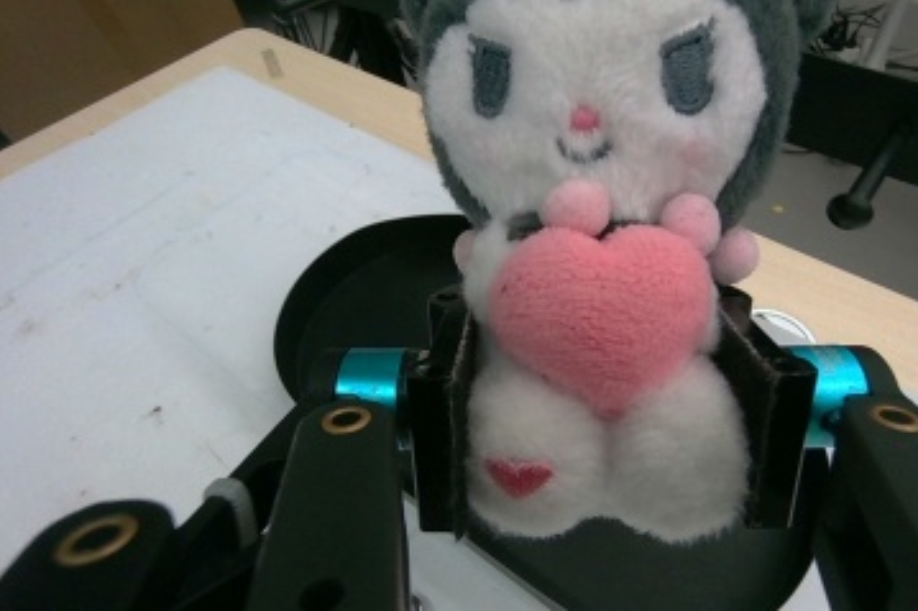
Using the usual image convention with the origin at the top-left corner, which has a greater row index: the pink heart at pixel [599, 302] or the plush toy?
the pink heart

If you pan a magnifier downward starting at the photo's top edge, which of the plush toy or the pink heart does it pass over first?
the plush toy

